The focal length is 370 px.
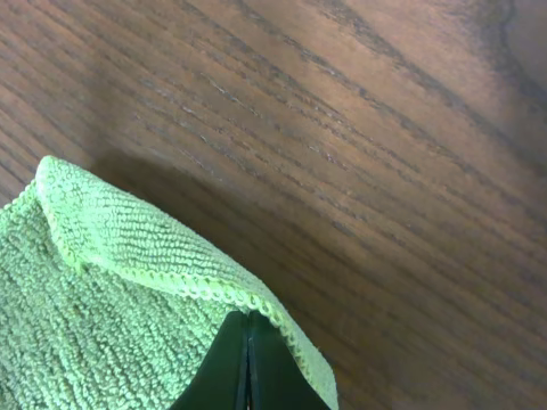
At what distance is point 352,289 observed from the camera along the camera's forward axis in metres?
0.12

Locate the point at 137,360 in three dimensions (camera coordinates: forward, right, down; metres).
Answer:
(0.111, -0.042, 0.048)

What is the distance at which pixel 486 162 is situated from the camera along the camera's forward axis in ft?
0.38

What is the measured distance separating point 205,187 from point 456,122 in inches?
3.20

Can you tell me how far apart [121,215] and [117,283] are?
2.4 centimetres

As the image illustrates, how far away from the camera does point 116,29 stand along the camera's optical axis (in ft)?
0.42

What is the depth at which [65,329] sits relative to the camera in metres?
0.11

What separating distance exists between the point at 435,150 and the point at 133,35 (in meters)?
0.11

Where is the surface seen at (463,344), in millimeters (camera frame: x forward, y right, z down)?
(113, 55, 41)

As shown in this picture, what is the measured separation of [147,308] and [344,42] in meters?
0.11

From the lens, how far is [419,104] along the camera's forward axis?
0.12 m

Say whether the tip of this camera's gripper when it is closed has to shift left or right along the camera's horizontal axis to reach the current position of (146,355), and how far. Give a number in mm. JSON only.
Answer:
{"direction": "left", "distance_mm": 31}

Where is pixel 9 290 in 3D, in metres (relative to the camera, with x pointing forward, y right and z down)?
(0.114, -0.087, 0.028)

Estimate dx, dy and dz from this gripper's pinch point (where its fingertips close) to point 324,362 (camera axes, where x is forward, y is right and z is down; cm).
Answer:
(1.4, 2.3, 1.1)

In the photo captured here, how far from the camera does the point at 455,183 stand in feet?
0.38

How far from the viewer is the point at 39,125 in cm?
12.7

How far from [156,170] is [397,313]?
3.51 inches

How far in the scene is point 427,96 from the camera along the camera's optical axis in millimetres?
120

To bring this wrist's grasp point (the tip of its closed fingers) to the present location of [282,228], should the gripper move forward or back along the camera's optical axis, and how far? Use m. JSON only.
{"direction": "forward", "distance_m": 0.024}

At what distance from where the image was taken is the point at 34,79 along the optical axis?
12.8 cm

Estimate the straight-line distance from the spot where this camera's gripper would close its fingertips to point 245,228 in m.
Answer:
0.04

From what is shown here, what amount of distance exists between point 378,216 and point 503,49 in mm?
65
